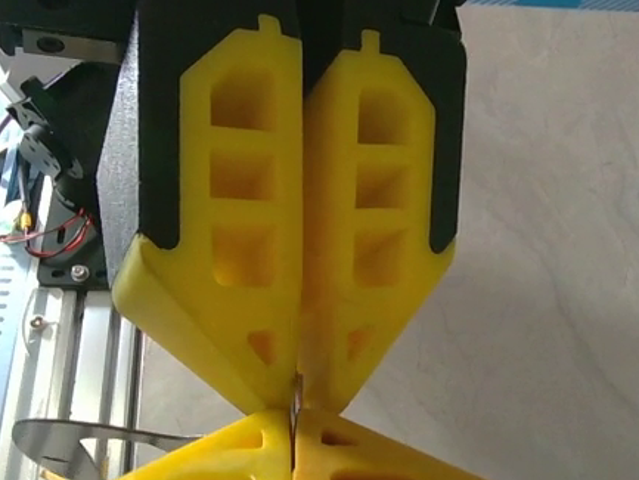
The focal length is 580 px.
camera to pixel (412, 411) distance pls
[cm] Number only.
45.5
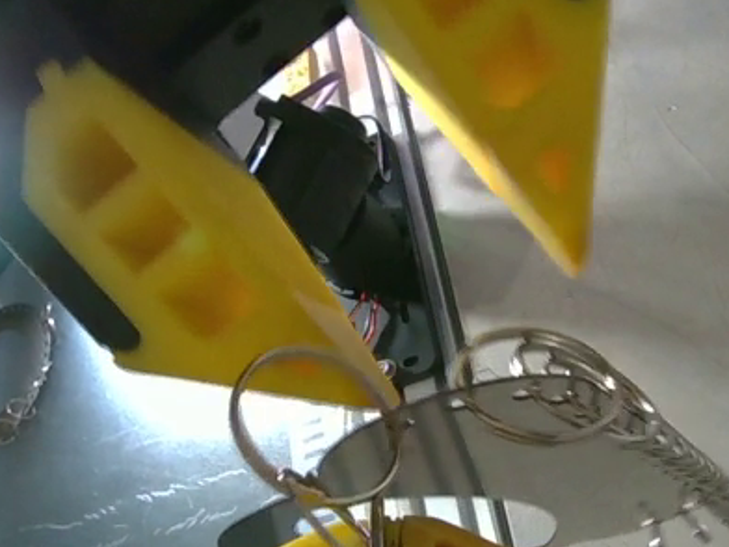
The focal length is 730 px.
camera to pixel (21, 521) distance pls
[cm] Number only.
59.3
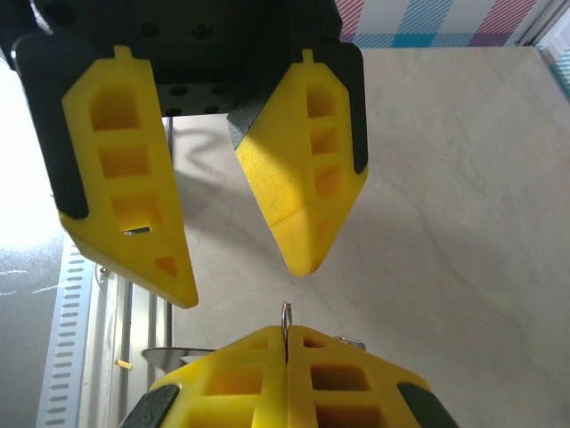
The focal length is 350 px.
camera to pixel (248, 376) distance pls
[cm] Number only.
7.2
